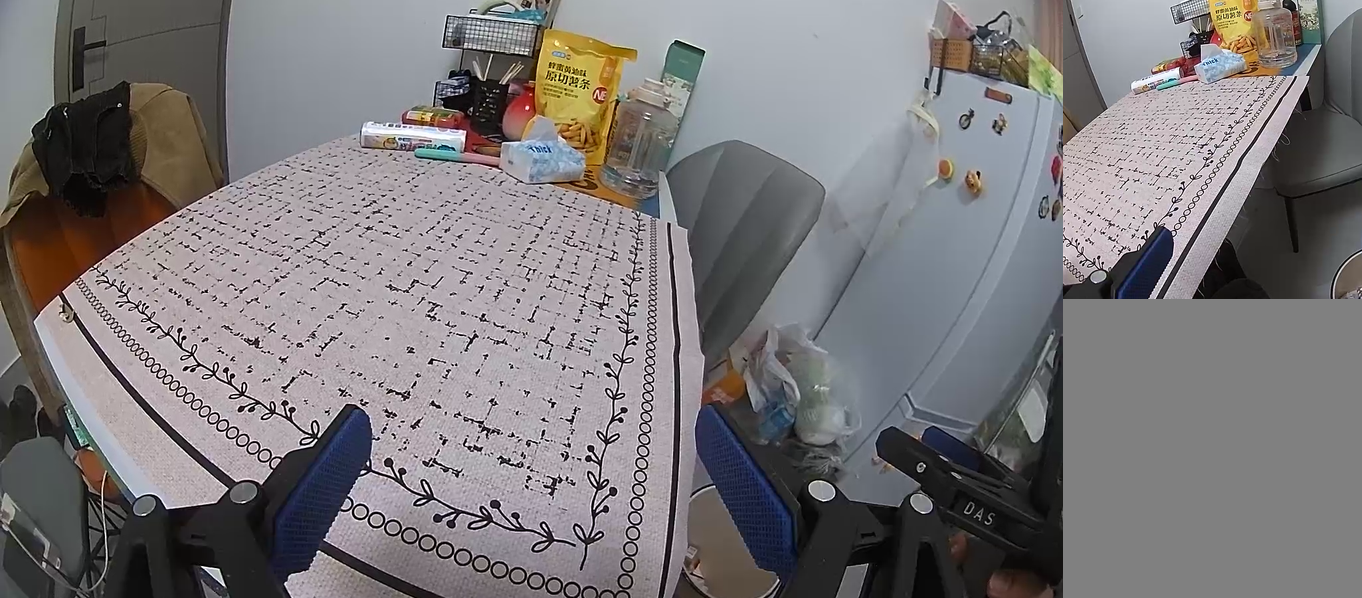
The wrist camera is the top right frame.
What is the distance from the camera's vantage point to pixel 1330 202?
43.06 inches

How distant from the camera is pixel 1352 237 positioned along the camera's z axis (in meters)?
0.921

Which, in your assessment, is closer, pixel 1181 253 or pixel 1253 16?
pixel 1181 253

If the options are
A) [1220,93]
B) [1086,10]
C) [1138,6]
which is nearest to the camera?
[1220,93]

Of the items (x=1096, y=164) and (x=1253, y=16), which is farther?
(x=1253, y=16)

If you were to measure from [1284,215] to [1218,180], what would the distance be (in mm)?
904

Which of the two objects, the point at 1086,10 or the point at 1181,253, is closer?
the point at 1181,253

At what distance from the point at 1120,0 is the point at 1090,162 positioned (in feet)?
4.655

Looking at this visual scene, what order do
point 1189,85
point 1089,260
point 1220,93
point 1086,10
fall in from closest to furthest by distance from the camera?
point 1089,260 < point 1220,93 < point 1189,85 < point 1086,10

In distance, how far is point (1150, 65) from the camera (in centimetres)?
162.4

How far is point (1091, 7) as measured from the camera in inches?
61.90

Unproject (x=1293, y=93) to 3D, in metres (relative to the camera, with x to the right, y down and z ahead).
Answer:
(0.186, -0.134, 0.529)

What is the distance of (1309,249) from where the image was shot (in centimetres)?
95.6

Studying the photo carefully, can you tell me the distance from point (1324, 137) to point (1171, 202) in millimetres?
714

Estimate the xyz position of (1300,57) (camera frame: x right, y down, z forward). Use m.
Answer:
(0.294, -0.325, 0.759)

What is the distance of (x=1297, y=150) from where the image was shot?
0.846 metres

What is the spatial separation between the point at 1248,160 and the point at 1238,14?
0.655 meters

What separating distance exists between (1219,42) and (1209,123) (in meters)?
0.537

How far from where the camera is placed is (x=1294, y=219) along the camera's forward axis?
0.862m

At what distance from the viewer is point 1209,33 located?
1007 millimetres

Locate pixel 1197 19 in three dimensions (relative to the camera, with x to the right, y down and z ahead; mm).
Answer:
(-103, -636, 1075)

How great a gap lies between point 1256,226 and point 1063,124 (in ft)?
3.445

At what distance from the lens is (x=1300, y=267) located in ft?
2.980
